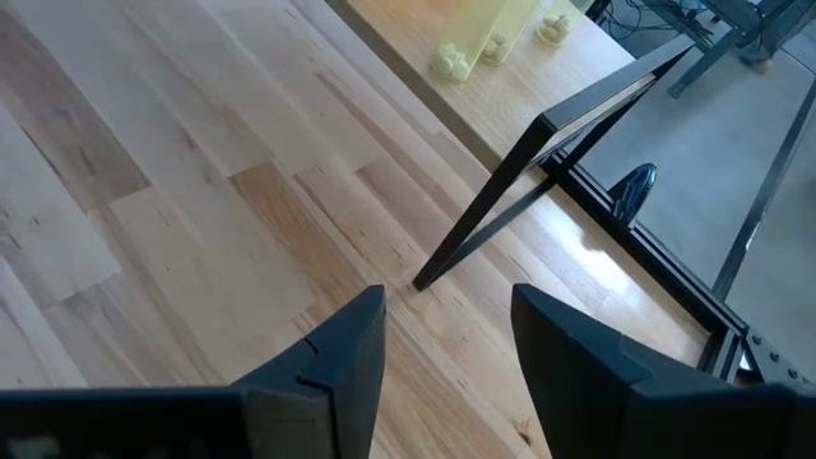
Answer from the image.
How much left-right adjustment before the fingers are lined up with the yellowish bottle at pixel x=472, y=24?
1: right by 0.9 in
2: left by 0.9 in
1
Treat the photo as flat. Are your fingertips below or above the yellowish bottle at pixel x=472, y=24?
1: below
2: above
1
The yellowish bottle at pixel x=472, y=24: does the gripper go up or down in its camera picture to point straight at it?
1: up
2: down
1
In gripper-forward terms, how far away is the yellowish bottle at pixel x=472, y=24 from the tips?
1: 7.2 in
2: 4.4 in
1
